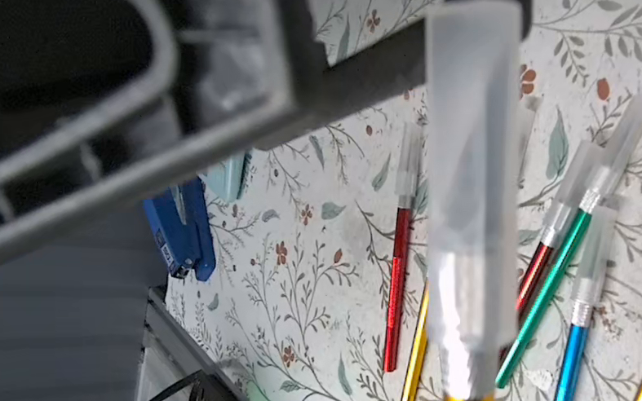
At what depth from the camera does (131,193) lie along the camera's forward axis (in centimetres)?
7.6

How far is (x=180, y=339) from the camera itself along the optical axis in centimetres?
64.1

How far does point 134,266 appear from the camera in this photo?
73.2 cm

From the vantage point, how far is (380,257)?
1.158 ft

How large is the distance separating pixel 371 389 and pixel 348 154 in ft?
0.495

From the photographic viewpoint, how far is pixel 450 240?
0.068 metres

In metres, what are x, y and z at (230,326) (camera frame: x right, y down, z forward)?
(-0.077, 0.109, 0.534)

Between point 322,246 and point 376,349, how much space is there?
0.306 ft

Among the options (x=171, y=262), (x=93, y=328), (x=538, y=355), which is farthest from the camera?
(x=93, y=328)

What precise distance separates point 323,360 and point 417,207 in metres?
0.136

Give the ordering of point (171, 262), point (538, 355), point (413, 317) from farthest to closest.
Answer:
point (171, 262) > point (413, 317) > point (538, 355)

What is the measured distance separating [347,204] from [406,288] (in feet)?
0.277

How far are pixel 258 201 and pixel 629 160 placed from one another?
1.138 feet

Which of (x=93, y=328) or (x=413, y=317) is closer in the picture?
(x=413, y=317)

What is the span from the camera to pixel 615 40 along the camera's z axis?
0.737 ft

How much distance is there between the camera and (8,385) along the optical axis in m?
0.710

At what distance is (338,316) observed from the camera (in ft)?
1.269

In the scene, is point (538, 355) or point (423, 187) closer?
point (538, 355)

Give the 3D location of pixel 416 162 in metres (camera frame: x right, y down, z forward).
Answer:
(0.058, -0.021, 0.331)

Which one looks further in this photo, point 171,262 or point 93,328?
point 93,328

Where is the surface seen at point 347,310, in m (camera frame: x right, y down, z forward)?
(0.019, 0.070, 0.378)

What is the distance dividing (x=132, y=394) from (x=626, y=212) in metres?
0.711

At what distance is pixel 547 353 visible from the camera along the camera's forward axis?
9.19 inches
